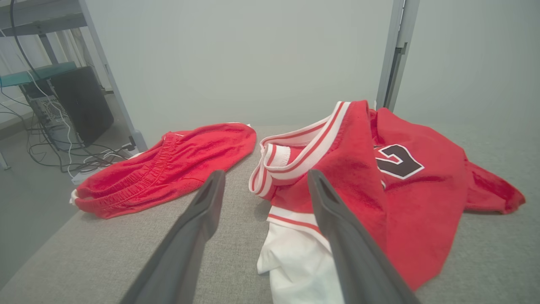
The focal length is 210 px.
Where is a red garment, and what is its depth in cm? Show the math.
Position in the image: (150, 178)
Opposite edges: (91, 212), (244, 125)
Apparent size = √((244 − 91)² + (212 − 125)²) = 176 px
True size ≈ 26.0 cm
Distance = focal length × true size ÷ apparent size = 210 × 26.0 ÷ 176 = 31.0 cm
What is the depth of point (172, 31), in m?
0.65
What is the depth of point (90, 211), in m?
0.26
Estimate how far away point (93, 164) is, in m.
1.07
